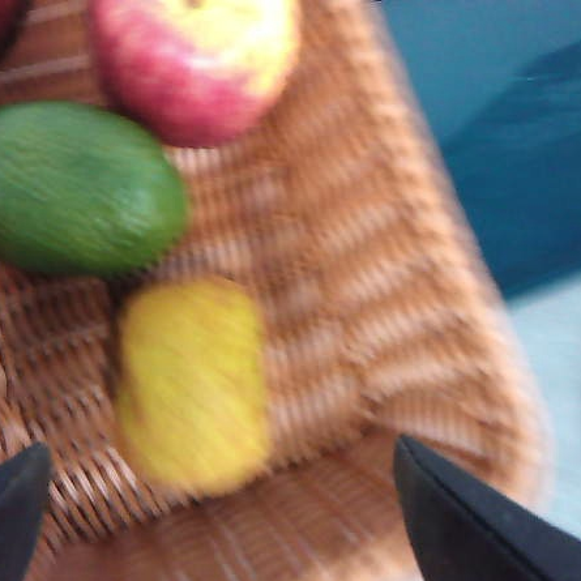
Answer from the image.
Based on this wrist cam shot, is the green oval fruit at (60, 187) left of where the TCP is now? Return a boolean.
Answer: true
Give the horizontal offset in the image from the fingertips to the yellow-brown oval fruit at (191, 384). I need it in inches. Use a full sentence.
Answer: Measured left/right from the fingertips, the yellow-brown oval fruit at (191, 384) sits 0.4 in to the left.
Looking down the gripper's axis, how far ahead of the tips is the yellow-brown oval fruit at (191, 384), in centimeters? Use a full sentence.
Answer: The gripper's remaining advance to be level with the yellow-brown oval fruit at (191, 384) is 6.0 cm.
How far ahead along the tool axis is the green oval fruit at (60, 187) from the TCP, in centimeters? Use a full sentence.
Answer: Counting only the direction the gripper points, the green oval fruit at (60, 187) is ahead of the jaw tips by 8.2 cm.
